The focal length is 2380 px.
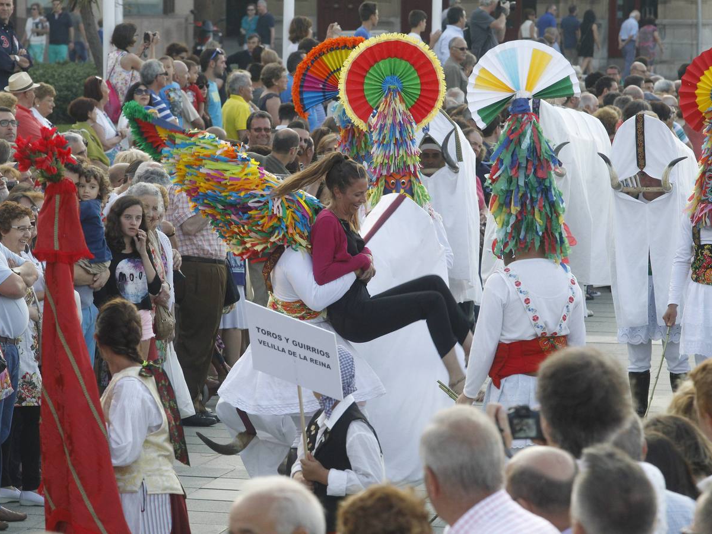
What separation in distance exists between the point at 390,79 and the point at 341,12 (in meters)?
44.2

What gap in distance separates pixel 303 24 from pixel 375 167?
17.5 meters

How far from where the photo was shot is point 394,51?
13978 millimetres

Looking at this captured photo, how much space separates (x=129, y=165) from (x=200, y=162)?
6.01 metres

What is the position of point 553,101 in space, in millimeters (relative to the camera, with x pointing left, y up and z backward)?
(-2208, 1851, -26620)

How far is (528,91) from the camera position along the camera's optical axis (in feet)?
37.4

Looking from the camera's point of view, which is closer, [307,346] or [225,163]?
[307,346]

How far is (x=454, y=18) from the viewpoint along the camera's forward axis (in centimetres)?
3276

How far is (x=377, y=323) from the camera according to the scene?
11.4 m

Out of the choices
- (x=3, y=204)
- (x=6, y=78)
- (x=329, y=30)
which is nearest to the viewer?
(x=3, y=204)

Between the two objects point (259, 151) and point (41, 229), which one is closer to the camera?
point (41, 229)

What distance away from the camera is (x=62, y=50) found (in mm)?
44288

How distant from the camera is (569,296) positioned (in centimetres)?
1059

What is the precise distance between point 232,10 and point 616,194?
3972 centimetres

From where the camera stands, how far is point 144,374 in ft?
34.3

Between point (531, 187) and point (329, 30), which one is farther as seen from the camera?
point (329, 30)

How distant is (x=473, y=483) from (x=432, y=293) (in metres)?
5.44

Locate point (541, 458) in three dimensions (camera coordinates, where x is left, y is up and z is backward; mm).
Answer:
(-501, -517, -6444)

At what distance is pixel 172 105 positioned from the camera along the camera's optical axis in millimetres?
23195

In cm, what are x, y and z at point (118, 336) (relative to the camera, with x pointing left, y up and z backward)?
(103, -30, -1034)

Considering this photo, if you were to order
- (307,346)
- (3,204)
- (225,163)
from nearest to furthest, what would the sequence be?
(307,346)
(225,163)
(3,204)

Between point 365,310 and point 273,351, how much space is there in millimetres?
1550

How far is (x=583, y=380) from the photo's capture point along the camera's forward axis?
23.8ft
